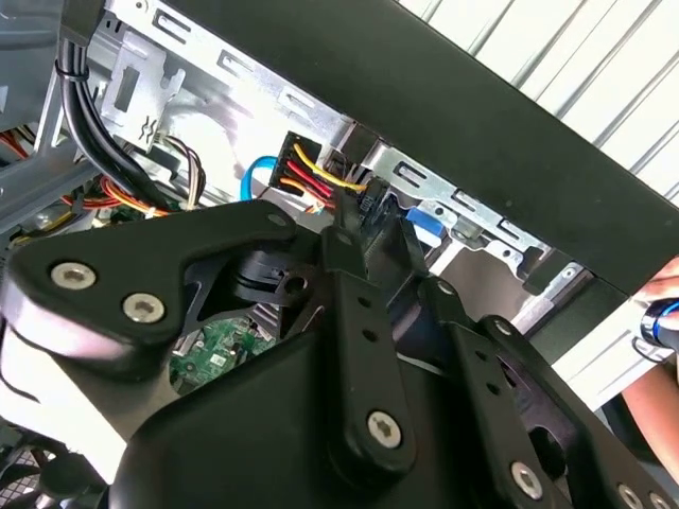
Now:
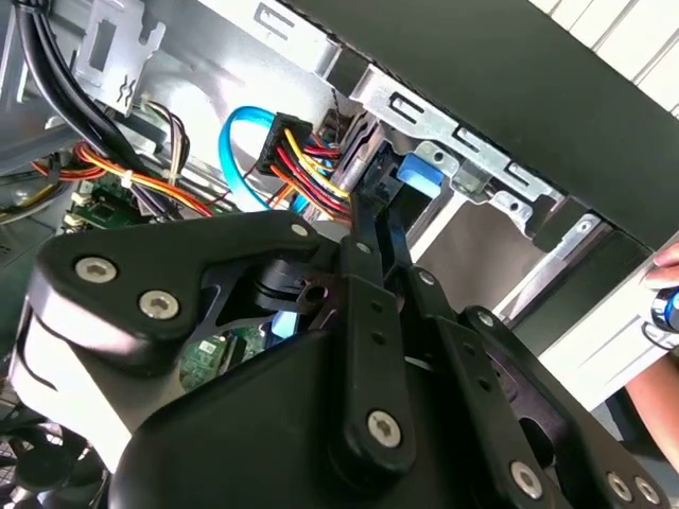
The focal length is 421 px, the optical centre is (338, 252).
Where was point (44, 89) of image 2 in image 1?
[79, 141]
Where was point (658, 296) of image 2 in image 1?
[646, 313]
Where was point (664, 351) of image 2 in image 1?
[654, 363]
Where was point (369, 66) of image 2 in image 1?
[378, 140]
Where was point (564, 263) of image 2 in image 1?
[552, 304]
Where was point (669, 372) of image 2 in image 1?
[664, 382]
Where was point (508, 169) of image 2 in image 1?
[501, 225]
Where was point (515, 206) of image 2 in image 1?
[507, 253]
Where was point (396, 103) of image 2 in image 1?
[401, 170]
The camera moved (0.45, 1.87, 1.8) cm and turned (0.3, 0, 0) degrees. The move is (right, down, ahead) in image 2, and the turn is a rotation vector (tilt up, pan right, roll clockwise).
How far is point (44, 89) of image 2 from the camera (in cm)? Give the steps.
Same point in image 1: (79, 141)
Lens distortion: small
Without the rotation = (79, 141) rotated by (-0.3, 0, 0) degrees = (79, 143)
Parallax in y = 143 − 89 = 54 px
Pixels from centre = 143 − 252 = -109 px
Depth = (focal length × move down − pixels from centre × move ahead) / parallax = (421 × 1.87 − (-109) × 1.8) / 54 = (787.27 − (-196.2)) / 54 = 983.47 / 54 = 18.2 cm
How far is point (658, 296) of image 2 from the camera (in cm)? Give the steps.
Same point in image 1: (646, 313)
Lens distortion: small
Without the rotation = (646, 313) rotated by (-0.3, 0, 0) degrees = (646, 315)
Parallax in y = 315 − 296 = 19 px
Pixels from centre = 315 − 252 = 63 px
Depth = (focal length × move down − pixels from centre × move ahead) / parallax = (421 × 1.87 − 63 × 1.8) / 19 = (787.27 − 113.4) / 19 = 673.87 / 19 = 35.5 cm
